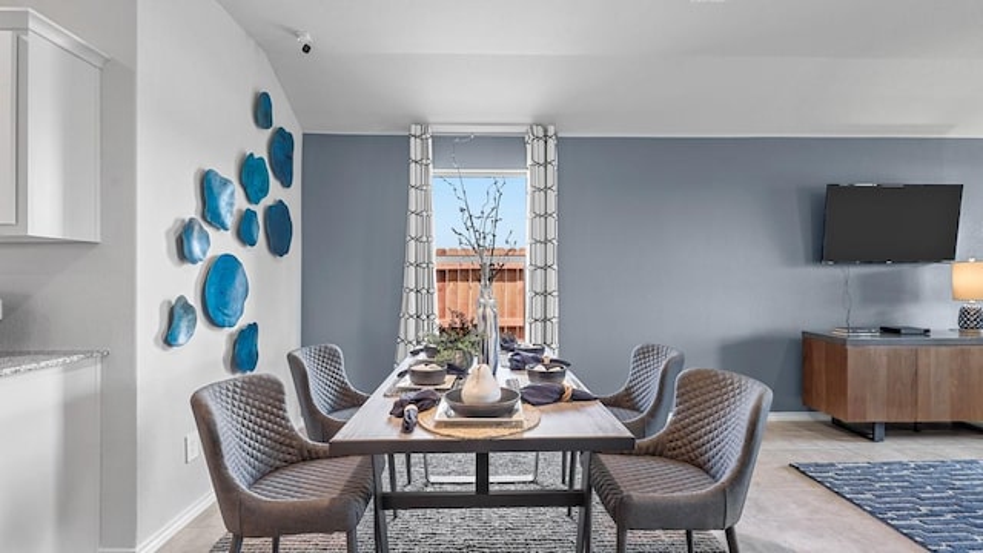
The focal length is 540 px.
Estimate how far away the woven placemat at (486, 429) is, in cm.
160.6
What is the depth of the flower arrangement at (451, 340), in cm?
240.4
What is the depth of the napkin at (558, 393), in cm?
198.7
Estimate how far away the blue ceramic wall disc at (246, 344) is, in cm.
318.5
